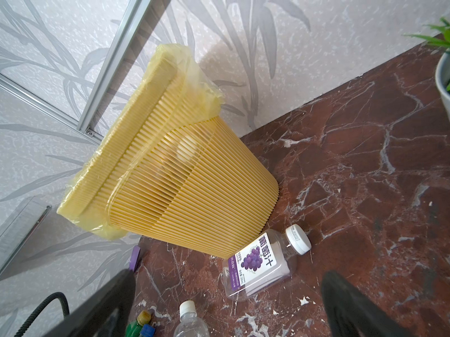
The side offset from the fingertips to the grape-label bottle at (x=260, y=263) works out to 5.9 cm right.
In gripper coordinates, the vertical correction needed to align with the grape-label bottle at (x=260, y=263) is 17.2 cm down.
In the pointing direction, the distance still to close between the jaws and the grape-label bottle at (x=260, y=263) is 14.5 cm.
